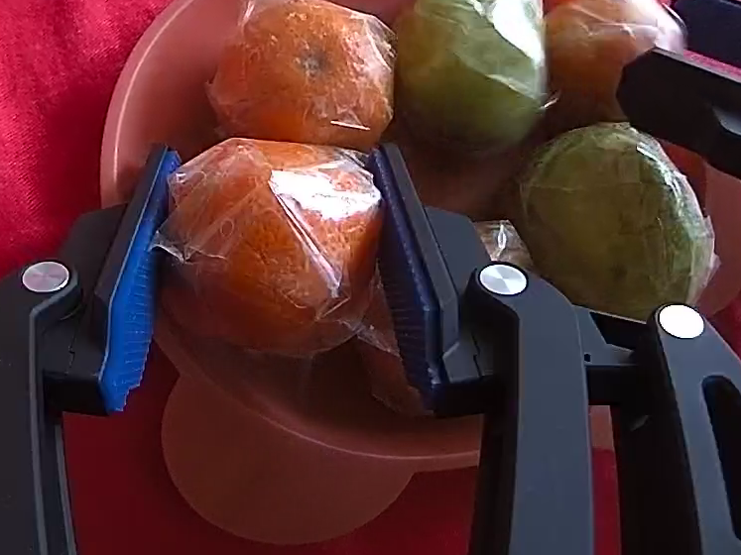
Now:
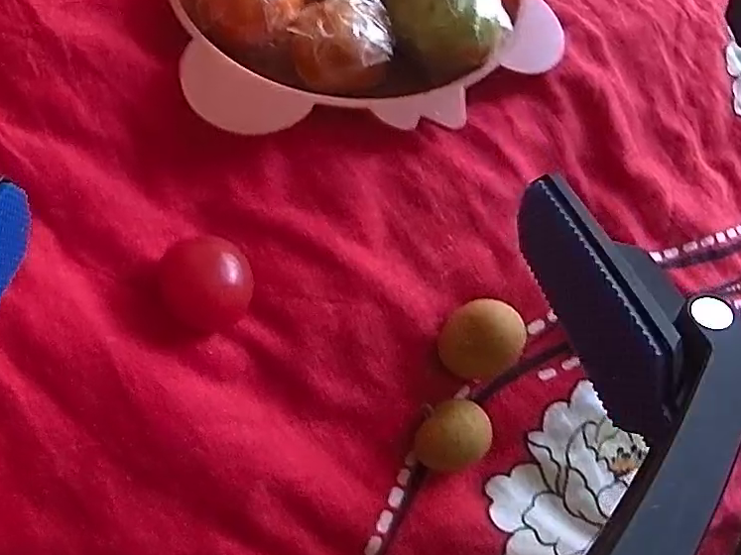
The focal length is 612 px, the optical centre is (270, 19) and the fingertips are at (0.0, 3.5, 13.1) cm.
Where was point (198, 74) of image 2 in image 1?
[195, 444]
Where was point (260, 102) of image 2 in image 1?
[313, 485]
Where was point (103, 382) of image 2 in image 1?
out of view
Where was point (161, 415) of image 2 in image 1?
out of view
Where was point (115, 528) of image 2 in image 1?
out of view
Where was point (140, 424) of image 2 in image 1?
out of view
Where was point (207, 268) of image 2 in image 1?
out of view
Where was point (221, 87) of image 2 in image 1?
[239, 464]
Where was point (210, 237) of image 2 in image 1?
out of view
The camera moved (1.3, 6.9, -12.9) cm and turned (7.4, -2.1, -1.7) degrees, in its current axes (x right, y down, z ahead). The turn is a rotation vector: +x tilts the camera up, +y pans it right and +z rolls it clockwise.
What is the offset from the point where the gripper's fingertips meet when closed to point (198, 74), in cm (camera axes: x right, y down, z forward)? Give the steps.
Same point in image 1: (195, 444)
Lens distortion: too large to triangulate
Depth by eye ≈ 20.9 cm
Right of the camera = (x − centre x) × depth / focal length = (198 − 270) × 20.9 / 612 = -2.5 cm
Down from the camera = (y − centre y) × depth / focal length = (74 − 19) × 20.9 / 612 = 1.9 cm
Offset = (right, down, depth) − fingertips = (-2.5, 1.9, 20.9) − (0.0, 3.5, 13.1) = (-2.5, -1.6, 7.8) cm
Between the fingers? no
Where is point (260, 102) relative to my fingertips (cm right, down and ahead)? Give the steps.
Same point in image 1: (313, 485)
Lens distortion: too large to triangulate
Depth by eye ≈ 20.5 cm
Right of the camera = (x − centre x) × depth / focal length = (260 − 270) × 20.5 / 612 = -0.3 cm
Down from the camera = (y − centre y) × depth / focal length = (102 − 19) × 20.5 / 612 = 2.8 cm
Offset = (right, down, depth) − fingertips = (-0.3, 2.8, 20.5) − (0.0, 3.5, 13.1) = (-0.3, -0.7, 7.4) cm
Between the fingers? no
